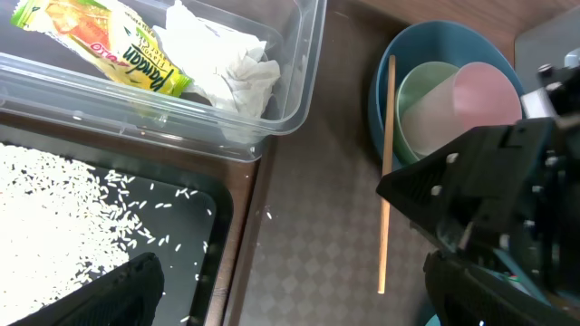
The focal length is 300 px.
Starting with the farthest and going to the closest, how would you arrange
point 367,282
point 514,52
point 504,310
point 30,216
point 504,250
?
1. point 514,52
2. point 367,282
3. point 30,216
4. point 504,250
5. point 504,310

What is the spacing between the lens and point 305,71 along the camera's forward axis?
18.8cm

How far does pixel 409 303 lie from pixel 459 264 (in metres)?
0.25

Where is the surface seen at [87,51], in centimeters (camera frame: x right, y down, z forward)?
(-15.9, -8.7, 22.5)

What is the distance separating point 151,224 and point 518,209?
0.24 meters

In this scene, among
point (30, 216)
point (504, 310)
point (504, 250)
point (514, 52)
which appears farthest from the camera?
point (514, 52)

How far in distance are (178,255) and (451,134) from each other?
25.1cm

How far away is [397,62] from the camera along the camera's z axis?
0.31 m

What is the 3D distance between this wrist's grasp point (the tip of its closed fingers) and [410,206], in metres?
0.09

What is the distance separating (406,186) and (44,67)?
0.21 m

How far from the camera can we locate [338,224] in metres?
0.28

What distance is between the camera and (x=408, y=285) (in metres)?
0.29

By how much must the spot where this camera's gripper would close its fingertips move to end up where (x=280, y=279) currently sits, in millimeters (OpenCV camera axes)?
(-9, 68, 162)

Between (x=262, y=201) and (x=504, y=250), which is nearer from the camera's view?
(x=504, y=250)

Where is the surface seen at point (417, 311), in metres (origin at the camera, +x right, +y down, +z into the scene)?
(0.125, 0.148, 0.292)

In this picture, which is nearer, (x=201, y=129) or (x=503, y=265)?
(x=503, y=265)

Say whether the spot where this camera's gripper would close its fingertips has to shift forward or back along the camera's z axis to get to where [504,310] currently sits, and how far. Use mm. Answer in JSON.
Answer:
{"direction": "back", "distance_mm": 34}

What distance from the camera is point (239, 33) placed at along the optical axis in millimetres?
267

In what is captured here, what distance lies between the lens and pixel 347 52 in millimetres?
326

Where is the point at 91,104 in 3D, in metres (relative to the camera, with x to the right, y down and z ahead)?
(-0.148, -0.043, 0.214)

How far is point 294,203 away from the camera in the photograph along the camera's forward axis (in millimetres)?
275

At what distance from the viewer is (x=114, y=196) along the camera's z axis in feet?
0.76

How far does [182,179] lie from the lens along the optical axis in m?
0.25

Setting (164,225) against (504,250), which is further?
(164,225)

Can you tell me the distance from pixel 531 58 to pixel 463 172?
14.28 inches

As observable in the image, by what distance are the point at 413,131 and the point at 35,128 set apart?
319 mm

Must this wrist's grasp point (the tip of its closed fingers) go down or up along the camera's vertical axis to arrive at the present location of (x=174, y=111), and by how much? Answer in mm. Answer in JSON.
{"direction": "up", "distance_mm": 64}
